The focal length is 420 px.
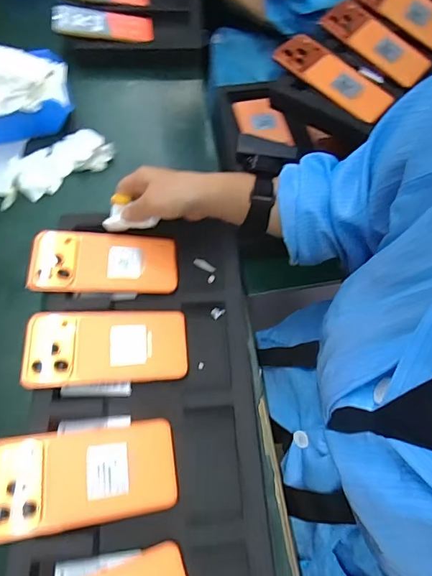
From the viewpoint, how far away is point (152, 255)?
1.703 feet

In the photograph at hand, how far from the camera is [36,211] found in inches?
22.64

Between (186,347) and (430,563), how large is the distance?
0.942 ft

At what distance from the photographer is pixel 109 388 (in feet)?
1.469

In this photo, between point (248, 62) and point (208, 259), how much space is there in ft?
2.018

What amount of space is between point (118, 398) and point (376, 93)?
19.97 inches

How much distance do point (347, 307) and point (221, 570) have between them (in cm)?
24.7

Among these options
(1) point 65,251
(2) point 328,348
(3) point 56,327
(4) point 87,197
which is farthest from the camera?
(4) point 87,197

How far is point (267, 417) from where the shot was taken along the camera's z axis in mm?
451

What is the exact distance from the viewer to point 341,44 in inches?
23.40

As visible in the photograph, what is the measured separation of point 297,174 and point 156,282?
20.2 cm

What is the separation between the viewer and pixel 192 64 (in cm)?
75.2

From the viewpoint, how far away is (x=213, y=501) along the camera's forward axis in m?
0.384

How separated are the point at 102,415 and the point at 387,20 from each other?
26.82 inches

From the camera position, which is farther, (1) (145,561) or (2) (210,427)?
(2) (210,427)

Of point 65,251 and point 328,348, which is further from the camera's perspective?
point 65,251

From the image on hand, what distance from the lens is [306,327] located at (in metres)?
0.595

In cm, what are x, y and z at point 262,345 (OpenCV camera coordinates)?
(7.6, 9.2, 68.2)

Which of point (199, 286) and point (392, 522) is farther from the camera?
point (199, 286)

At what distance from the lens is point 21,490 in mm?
372

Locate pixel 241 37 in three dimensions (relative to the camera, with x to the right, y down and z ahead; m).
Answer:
(0.057, -0.553, 0.915)

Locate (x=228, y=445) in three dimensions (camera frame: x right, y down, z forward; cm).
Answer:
(1.2, 15.1, 40.8)

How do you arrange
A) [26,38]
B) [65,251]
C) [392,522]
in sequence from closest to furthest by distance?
[392,522], [65,251], [26,38]
